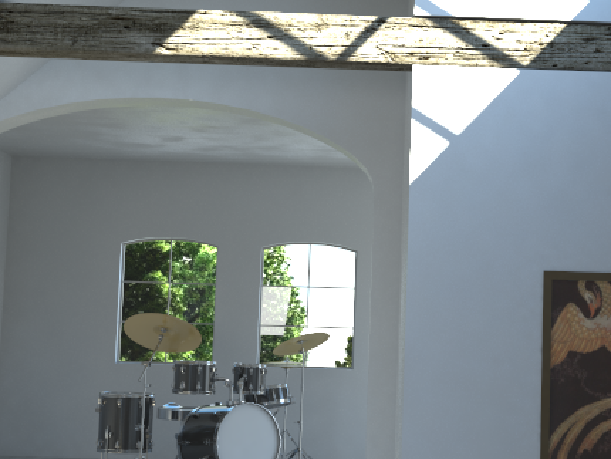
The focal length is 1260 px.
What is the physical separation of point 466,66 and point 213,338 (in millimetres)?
6838

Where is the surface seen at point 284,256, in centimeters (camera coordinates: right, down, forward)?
(-20, 27, 1273)

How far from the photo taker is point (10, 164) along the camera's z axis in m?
12.8

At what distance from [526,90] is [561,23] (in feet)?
1.29

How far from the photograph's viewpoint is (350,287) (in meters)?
12.7

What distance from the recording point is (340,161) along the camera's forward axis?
12.2 meters

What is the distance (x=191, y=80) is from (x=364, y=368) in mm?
5566

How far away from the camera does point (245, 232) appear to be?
499 inches

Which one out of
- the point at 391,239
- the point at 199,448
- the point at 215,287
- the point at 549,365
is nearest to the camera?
the point at 549,365

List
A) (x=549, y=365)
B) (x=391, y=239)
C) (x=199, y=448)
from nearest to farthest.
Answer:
(x=549, y=365) → (x=391, y=239) → (x=199, y=448)

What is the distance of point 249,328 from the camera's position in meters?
12.6

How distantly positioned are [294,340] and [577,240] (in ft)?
16.0

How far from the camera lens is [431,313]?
6.11 m

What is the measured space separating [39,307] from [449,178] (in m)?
7.39

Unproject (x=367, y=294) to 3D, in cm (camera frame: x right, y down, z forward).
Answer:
(62, 65, 1255)

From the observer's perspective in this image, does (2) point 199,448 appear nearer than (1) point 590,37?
No

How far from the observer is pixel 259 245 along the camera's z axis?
1265 cm

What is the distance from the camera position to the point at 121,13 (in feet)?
20.8

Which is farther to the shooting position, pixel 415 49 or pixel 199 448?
pixel 199 448

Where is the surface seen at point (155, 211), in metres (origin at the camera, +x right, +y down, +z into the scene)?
(-1.48, -0.19, 12.72)

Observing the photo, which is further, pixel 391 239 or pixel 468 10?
pixel 391 239

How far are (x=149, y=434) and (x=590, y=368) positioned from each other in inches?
201

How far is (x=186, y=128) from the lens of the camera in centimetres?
1068
